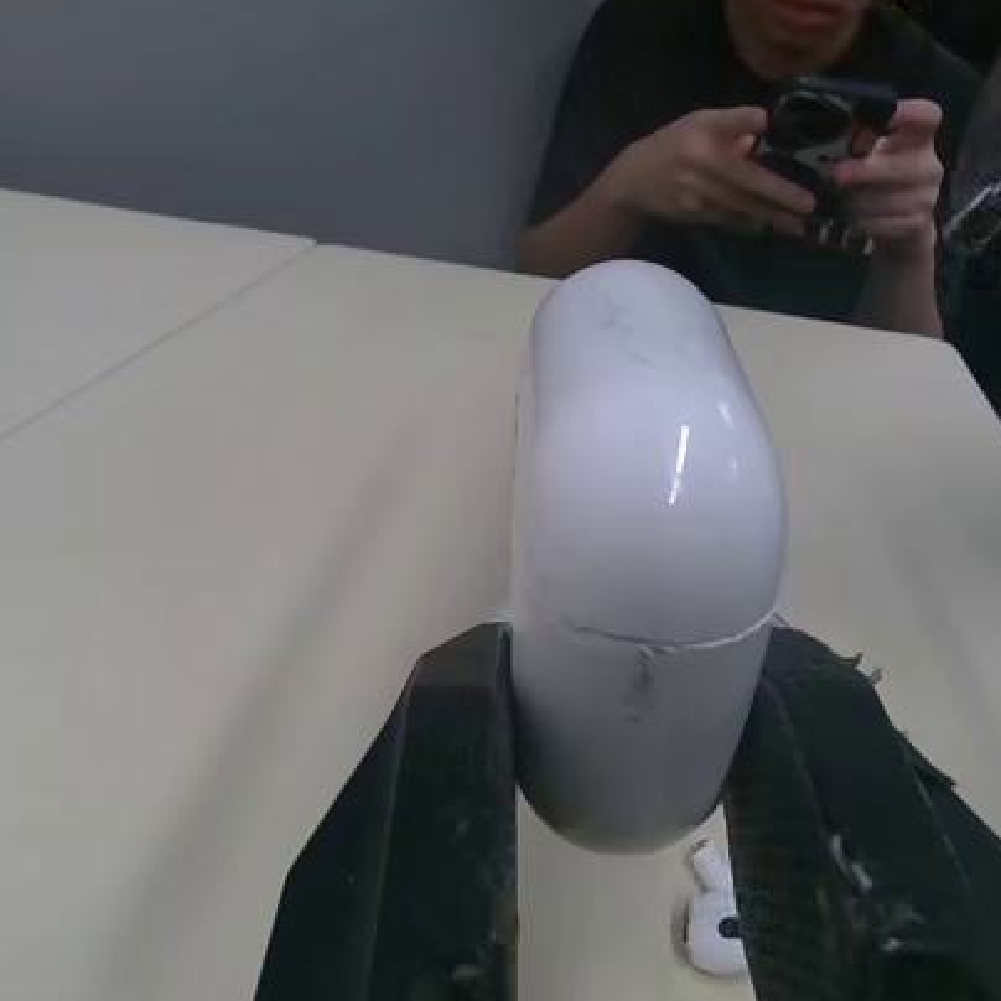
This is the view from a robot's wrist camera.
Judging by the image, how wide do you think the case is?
The case measures 2.0 cm across.

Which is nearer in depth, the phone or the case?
Comparing the phone and the case, the smaller distance from the camera belongs to the case.

